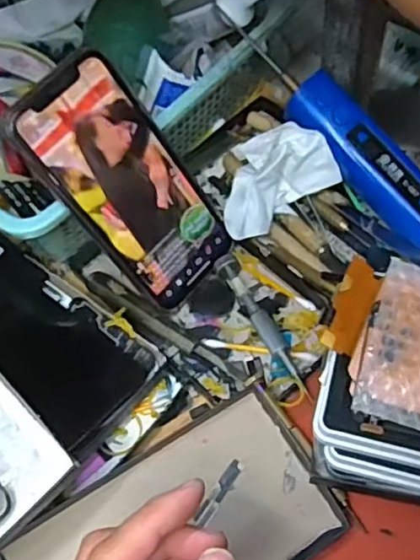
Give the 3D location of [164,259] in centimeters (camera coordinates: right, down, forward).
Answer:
(-2.9, -1.2, 40.3)

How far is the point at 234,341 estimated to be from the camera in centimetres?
39.9

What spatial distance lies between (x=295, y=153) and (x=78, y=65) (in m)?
0.140

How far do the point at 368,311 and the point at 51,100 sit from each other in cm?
20.5

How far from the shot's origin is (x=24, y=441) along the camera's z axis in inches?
11.89

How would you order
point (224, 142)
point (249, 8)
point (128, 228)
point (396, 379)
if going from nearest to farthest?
1. point (396, 379)
2. point (128, 228)
3. point (249, 8)
4. point (224, 142)

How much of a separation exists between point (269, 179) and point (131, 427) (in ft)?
0.607

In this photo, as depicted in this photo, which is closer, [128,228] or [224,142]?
[128,228]

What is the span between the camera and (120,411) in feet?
1.204

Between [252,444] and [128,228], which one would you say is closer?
[252,444]

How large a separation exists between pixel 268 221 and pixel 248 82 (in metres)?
0.133

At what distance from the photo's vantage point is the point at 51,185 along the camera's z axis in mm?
365

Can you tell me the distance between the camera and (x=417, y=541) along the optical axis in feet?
1.052

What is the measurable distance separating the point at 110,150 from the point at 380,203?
174mm

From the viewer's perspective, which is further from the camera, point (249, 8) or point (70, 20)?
point (70, 20)

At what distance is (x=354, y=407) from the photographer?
290 mm

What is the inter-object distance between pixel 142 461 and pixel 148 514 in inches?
4.87

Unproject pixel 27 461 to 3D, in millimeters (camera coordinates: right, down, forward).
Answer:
(-88, 88, 296)

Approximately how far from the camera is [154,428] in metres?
0.371

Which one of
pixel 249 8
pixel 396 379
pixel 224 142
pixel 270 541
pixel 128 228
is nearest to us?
pixel 396 379

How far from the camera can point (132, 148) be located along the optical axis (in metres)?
0.386

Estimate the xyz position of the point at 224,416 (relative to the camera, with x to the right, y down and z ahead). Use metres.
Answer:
(0.008, 0.078, 0.351)

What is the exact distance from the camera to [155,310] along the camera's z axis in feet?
1.309
